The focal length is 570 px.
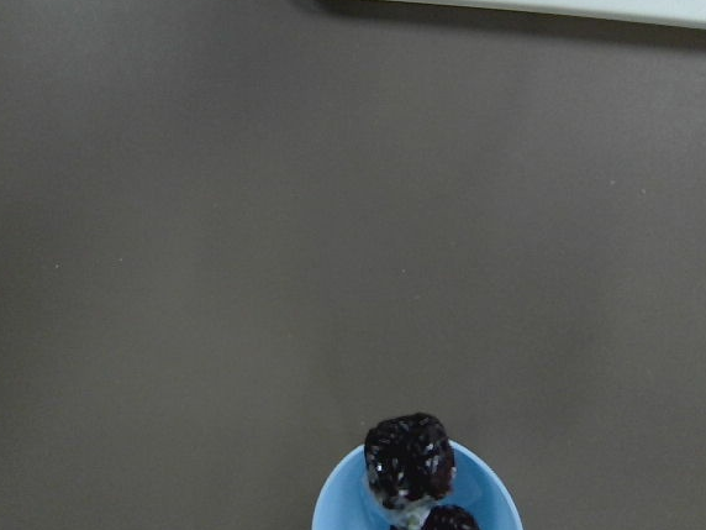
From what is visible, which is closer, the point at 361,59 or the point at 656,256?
the point at 656,256

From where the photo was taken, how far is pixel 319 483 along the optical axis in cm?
29.5

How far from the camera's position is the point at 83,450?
0.320 m

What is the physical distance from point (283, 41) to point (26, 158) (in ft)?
0.585

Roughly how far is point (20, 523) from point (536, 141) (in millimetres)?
353

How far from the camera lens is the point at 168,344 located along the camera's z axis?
0.323 metres

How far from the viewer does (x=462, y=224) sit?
1.001 feet

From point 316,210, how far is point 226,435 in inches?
5.16

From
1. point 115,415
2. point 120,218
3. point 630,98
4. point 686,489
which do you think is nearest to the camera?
point 686,489

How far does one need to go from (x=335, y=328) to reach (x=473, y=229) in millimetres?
91

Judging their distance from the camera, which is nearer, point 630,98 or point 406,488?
point 406,488

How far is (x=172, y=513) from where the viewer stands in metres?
0.305

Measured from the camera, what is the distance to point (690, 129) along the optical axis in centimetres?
29.2

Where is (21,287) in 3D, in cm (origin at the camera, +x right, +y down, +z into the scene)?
(-19.9, 1.3, 34.6)

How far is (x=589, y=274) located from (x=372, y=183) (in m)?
0.124

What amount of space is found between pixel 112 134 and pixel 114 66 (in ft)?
0.152

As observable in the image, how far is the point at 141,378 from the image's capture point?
0.322 metres

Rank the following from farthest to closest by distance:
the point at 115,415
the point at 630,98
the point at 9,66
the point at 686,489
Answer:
the point at 9,66
the point at 115,415
the point at 630,98
the point at 686,489

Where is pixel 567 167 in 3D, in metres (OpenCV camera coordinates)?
(0.113, -0.052, 0.300)

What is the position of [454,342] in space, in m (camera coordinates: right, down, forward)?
(0.053, 0.040, 0.295)

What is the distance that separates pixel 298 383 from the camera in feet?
1.003

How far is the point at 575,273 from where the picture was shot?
29.0 cm
